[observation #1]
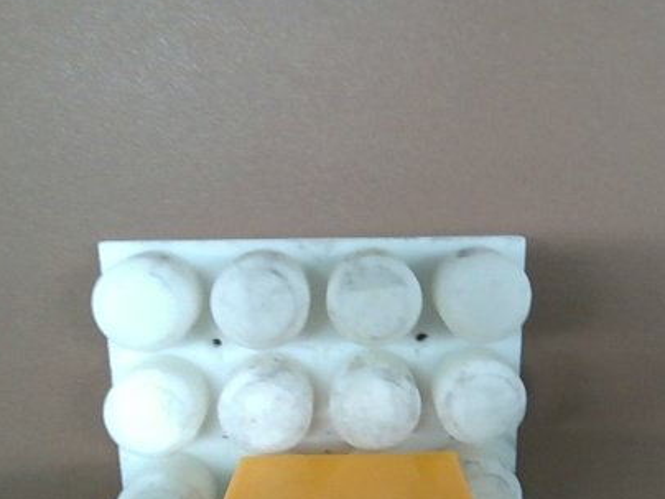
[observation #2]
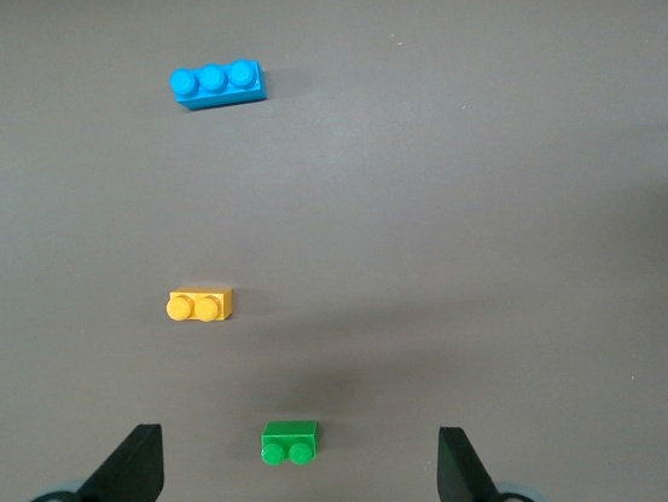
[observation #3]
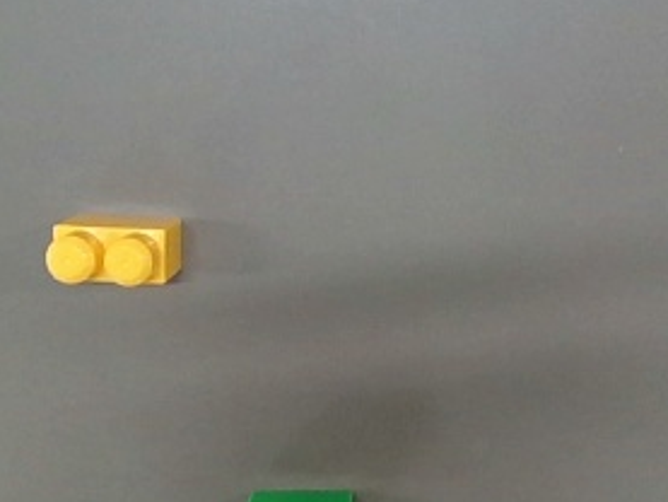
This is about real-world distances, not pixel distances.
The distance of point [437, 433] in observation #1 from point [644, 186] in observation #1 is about 10.1 centimeters.
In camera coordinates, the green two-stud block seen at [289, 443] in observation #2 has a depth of 54.0 centimeters.
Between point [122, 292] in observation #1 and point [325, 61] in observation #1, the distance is 8.7 centimeters.
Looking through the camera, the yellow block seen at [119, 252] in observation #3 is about 51.6 centimeters away.
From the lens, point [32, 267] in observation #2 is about 56.9 centimeters away.
